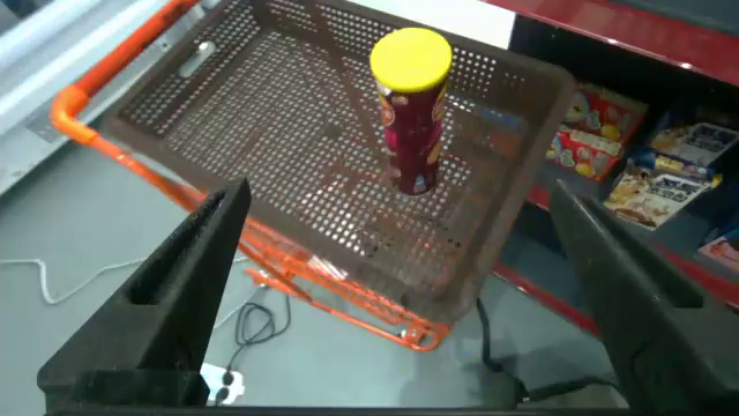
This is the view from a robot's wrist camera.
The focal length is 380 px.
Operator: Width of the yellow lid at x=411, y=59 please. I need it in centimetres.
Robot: 7.3 centimetres
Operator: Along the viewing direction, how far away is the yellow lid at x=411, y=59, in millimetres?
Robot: 344 millimetres
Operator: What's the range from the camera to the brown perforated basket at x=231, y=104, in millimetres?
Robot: 630 millimetres
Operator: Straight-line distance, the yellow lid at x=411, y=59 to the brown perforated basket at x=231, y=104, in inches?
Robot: 15.5 inches
